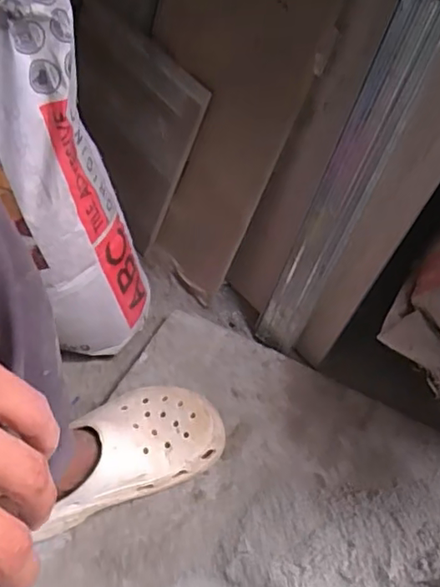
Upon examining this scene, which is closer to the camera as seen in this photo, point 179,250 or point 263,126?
point 263,126

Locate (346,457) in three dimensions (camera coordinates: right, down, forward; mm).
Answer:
(139, 181, 626)

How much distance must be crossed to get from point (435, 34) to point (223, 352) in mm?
410

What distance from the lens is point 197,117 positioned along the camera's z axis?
2.267 ft

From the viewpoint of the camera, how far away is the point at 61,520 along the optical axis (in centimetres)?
59.2

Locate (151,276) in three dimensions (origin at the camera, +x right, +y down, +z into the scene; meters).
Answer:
(-0.092, -0.022, 0.801)

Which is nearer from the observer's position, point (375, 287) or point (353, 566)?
point (353, 566)

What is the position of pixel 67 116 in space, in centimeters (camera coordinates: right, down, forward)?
(-13.0, -15.1, 51.3)

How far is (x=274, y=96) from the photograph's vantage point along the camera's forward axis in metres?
0.630

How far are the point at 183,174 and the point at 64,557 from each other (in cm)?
45.8

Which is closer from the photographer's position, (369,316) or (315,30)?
(315,30)

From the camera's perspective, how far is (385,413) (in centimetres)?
65.4

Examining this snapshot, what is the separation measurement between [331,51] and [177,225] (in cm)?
29.1

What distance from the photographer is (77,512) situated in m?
0.587

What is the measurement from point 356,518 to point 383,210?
313mm

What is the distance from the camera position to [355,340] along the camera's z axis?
66.9 cm

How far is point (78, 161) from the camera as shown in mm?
553

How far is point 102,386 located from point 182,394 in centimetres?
13.6

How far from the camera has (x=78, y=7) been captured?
0.802m

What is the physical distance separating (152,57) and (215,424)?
1.456 feet

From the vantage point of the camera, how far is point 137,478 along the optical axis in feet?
1.935

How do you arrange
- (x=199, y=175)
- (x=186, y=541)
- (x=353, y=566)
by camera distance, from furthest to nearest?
(x=199, y=175), (x=186, y=541), (x=353, y=566)

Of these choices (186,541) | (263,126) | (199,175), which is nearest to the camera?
(186,541)
